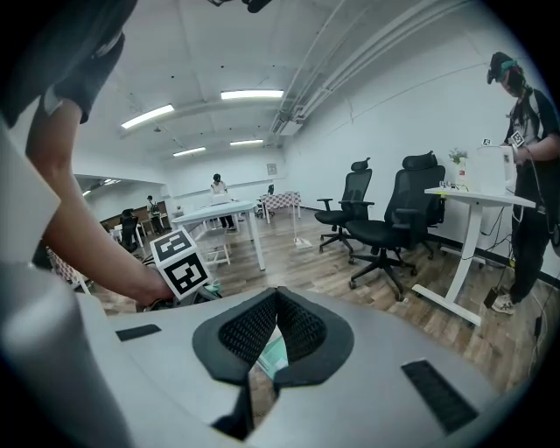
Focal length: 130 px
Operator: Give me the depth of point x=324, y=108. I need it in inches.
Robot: About 106.2 inches.
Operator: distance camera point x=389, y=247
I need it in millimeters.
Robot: I'd say 698 millimeters.
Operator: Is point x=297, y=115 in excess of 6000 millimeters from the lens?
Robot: No.
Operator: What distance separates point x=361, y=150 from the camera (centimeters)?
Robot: Estimated at 214.8 centimeters.
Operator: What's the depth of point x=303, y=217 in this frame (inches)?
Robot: About 148.0 inches from the camera.
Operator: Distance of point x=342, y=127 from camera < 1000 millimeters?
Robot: No.
